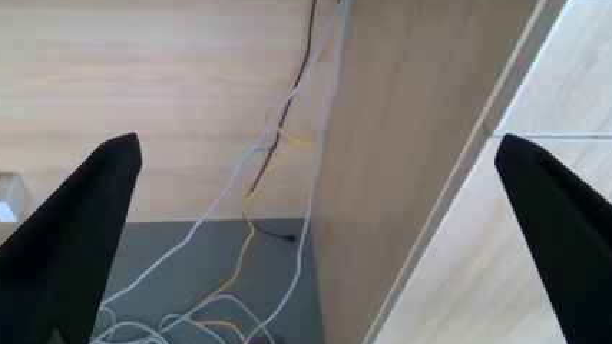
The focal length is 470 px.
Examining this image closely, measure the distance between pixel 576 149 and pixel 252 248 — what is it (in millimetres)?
899

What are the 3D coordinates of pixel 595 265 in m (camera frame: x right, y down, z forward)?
(0.056, 0.018, 0.095)

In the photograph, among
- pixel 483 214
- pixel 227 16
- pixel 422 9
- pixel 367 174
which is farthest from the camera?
pixel 227 16

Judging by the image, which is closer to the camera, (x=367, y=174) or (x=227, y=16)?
(x=367, y=174)

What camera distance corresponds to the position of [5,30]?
79.8cm

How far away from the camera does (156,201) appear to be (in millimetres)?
1160

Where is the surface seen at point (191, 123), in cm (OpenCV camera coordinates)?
(-23.5, -9.7, 98.4)

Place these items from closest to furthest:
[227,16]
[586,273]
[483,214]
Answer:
[586,273]
[483,214]
[227,16]

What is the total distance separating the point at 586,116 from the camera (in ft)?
1.149

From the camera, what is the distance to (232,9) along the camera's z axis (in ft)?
2.644

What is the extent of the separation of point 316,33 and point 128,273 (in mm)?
706

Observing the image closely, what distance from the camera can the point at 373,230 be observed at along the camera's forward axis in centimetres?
70.1

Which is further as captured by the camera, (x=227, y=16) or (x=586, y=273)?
(x=227, y=16)

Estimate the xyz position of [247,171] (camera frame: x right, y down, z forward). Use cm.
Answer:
(-13.4, 0.1, 110.1)

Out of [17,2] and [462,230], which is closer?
[462,230]

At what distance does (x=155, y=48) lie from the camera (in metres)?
0.846

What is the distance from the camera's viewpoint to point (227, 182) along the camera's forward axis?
1.126m

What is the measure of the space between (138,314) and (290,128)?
1.760ft

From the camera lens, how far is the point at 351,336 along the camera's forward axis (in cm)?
82.4

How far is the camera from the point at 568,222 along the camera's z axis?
10.4cm

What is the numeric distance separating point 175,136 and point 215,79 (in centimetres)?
17.7

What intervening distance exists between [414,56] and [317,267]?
0.718 m

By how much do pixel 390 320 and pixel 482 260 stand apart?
0.171 meters
